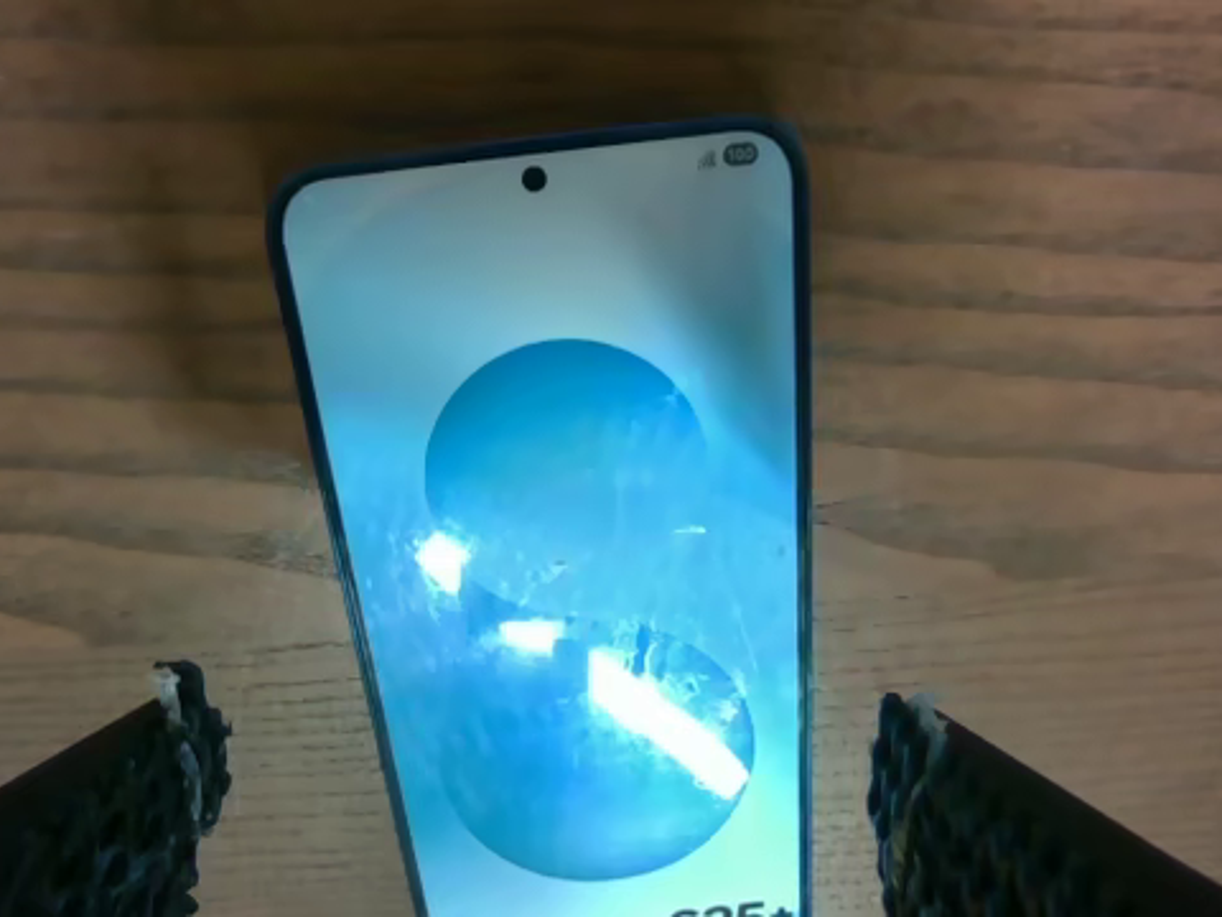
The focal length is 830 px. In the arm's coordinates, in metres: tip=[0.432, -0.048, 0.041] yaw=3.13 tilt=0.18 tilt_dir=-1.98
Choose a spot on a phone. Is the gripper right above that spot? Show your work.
Phone: at (543, 485)
Going straight down, the gripper lands at: (530, 599)
Error right in the picture ≈ 0.002 m
Error up in the picture ≈ 0.019 m
Picture right, in the arm's axes = (cos(yaw), sin(yaw)) = (cos(3.13), sin(3.13)) = (-1.000, 0.012)
Picture up, in the arm's axes = (-sin(yaw), cos(yaw)) = (-0.012, -1.000)
Move = error right × picture right + error up × picture up = 0.002 × (-1.000, 0.012) + 0.019 × (-0.012, -1.000) = (-0.002, -0.019) m
Target = tip + move = (0.432, -0.048) + (-0.002, -0.019) = (0.430, -0.067) m
Length of the move = √((-0.002)² + (-0.019)²) = 0.019 m
Lined up (within 0.02 m)? 0.019 < 0.02, so yes
